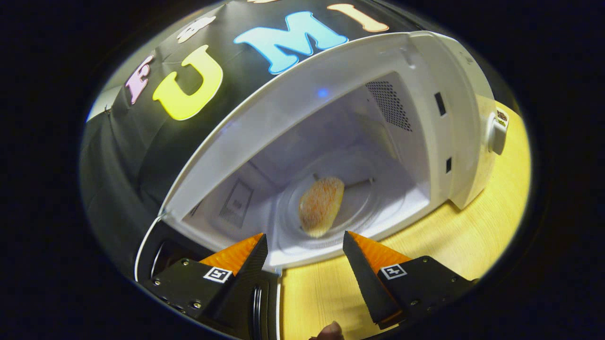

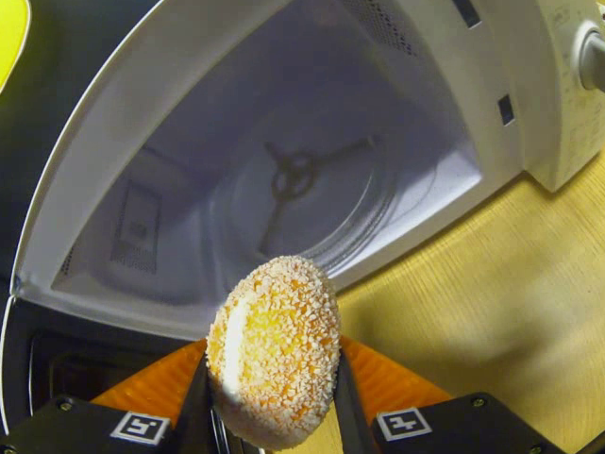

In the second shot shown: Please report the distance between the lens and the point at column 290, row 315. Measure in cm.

approx. 11.3 cm

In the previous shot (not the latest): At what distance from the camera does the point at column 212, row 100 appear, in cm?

approx. 38.3 cm

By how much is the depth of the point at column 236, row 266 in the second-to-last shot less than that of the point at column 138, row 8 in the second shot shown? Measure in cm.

20.8 cm

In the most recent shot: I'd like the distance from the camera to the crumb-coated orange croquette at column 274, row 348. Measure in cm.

approx. 10.6 cm

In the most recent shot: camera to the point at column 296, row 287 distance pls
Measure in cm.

approx. 12.0 cm

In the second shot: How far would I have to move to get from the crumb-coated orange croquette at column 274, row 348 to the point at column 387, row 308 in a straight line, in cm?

approx. 17.8 cm

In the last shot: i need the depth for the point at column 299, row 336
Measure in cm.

approx. 10.9 cm

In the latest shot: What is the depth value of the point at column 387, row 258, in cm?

approx. 24.9 cm

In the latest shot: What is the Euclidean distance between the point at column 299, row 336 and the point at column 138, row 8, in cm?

approx. 52.2 cm

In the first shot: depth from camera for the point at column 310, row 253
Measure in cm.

approx. 23.2 cm

